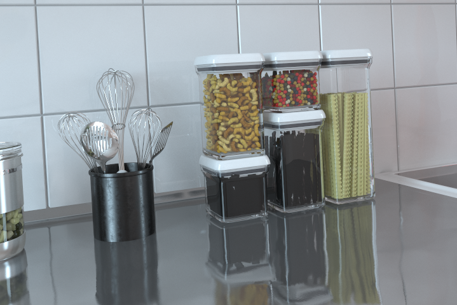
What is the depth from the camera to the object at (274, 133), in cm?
95.5
